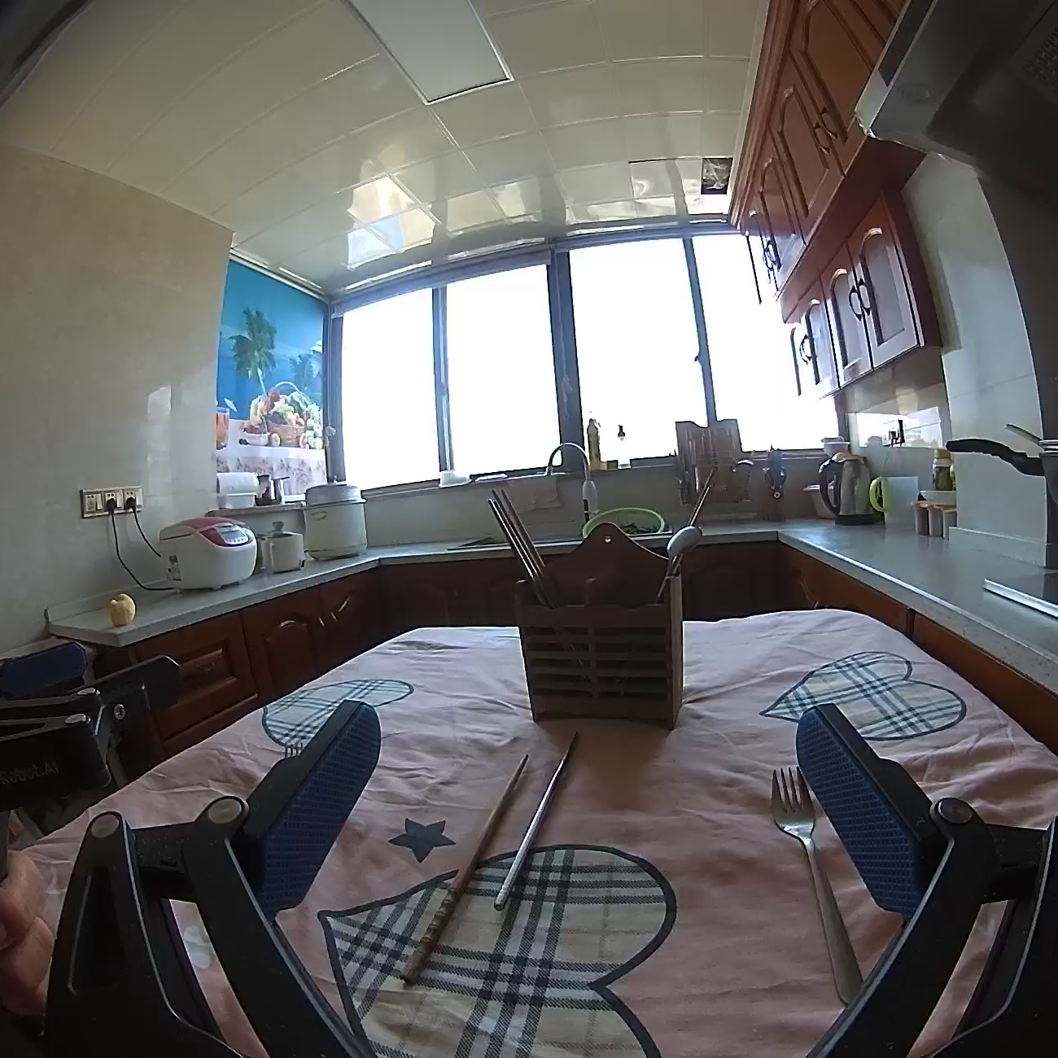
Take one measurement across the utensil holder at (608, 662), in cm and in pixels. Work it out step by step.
Real size: about 14.0 cm
Edge pixels: (523, 654), (682, 651)
Apparent size = sqrt((682 - 523)^2 + (654 - 651)^2) = 159 px
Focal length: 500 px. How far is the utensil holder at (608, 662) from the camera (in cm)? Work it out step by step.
Depth = focal length * real size / apparent size = 500 * 14.0 / 159 = 44.0 cm
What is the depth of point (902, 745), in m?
0.300
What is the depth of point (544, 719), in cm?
44.5
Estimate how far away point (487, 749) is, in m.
0.388
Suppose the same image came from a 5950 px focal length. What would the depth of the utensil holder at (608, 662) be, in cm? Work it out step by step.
Depth = focal length * real size / apparent size = 5950 * 14.0 / 159 = 523.9 cm
